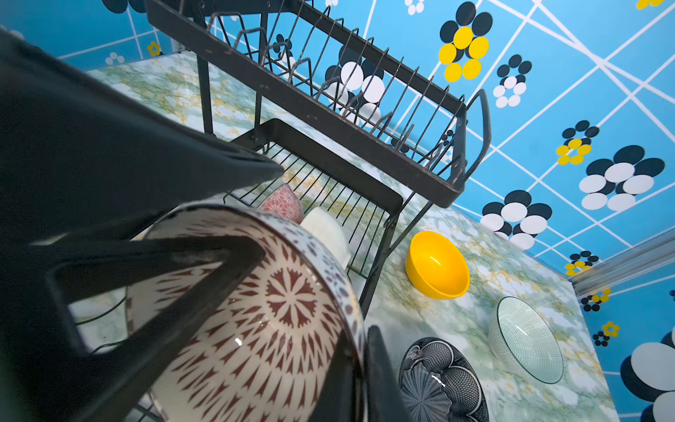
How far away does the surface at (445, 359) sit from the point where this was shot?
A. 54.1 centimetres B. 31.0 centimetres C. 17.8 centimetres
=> B. 31.0 centimetres
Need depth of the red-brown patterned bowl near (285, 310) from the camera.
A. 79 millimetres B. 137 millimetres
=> B. 137 millimetres
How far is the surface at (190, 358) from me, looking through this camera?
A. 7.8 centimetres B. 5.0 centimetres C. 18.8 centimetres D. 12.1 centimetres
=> D. 12.1 centimetres
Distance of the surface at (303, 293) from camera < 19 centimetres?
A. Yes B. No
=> A. Yes
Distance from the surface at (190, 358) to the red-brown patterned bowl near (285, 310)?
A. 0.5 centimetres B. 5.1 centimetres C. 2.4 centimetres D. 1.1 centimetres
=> B. 5.1 centimetres
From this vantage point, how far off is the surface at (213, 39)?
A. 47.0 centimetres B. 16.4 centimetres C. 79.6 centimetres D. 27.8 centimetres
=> B. 16.4 centimetres
